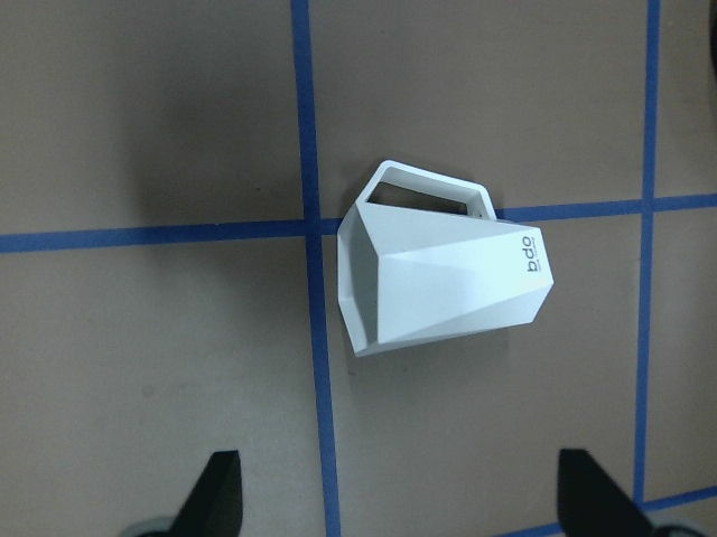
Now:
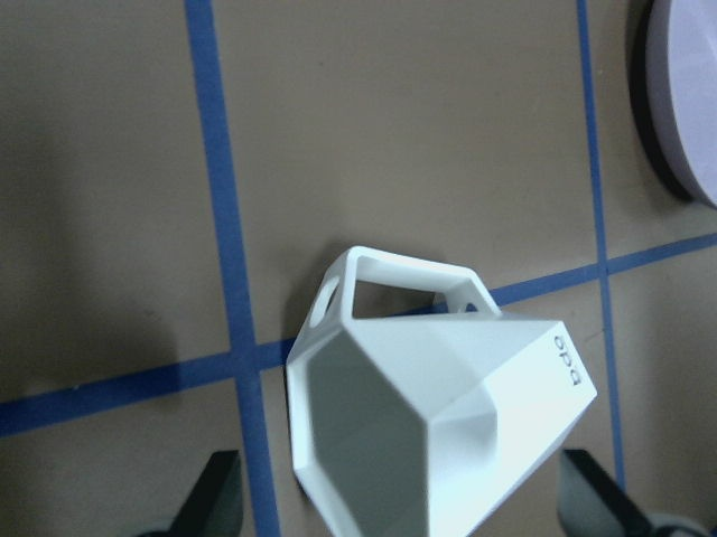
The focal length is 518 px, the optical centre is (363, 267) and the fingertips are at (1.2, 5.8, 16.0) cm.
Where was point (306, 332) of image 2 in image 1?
[351, 214]
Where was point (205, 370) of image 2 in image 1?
[288, 228]
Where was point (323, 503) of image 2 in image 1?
[350, 325]
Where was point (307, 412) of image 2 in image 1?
[348, 265]
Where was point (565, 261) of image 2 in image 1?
[602, 193]
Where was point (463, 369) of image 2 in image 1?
[422, 237]
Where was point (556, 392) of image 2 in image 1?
[508, 271]
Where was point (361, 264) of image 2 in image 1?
[389, 172]
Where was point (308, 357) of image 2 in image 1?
[346, 226]
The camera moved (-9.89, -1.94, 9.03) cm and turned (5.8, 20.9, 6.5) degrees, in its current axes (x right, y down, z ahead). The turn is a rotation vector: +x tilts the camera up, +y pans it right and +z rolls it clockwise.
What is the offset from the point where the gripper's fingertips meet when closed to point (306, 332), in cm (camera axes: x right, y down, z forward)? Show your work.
Same point in image 1: (351, 214)
Lens distortion: small
With the camera's turn undone = (351, 214) rotated by (-5.8, -20.9, -6.5) degrees = (149, 278)
Disparity in x = 149 - 306 = -157 px
Pixels from centre = 149 - 363 = -214 px
Depth = (focal length * move right - pixels from centre * move ahead) / disparity = (518 * (-9.89) - (-214) * 9.03) / (-157) = (-5123.02 - (-1932.42)) / (-157) = -3190.6 / (-157) = 20.3 cm
Right of the camera = (x - centre x) * depth / focal length = (306 - 363) * 20.3 / 518 = -2.2 cm
Down from the camera = (y - centre y) * depth / focal length = (332 - 267) * 20.3 / 518 = 2.5 cm
From the fingertips = (right, down, depth) - fingertips = (-2.2, 2.5, 20.3) - (1.2, 5.8, 16.0) = (-3.4, -3.3, 4.3) cm
Is that point where the fingertips would close? no
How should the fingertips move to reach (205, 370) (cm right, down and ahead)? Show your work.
Same point in image 1: (288, 228)
Lens distortion: small
With the camera's turn undone = (288, 228) rotated by (-5.8, -20.9, -6.5) degrees = (73, 301)
Disparity in x = 73 - 205 = -132 px
Pixels from centre = 73 - 363 = -290 px
Depth = (focal length * move right - pixels from centre * move ahead) / disparity = (518 * (-9.89) - (-290) * 9.03) / (-132) = (-5123.02 - (-2618.7)) / (-132) = -2504.32 / (-132) = 19.0 cm
Right of the camera = (x - centre x) * depth / focal length = (205 - 363) * 19.0 / 518 = -5.8 cm
Down from the camera = (y - centre y) * depth / focal length = (370 - 267) * 19.0 / 518 = 3.8 cm
From the fingertips = (right, down, depth) - fingertips = (-5.8, 3.8, 19.0) - (1.2, 5.8, 16.0) = (-7.0, -2.0, 3.0) cm
Is that point where the fingertips would close? no
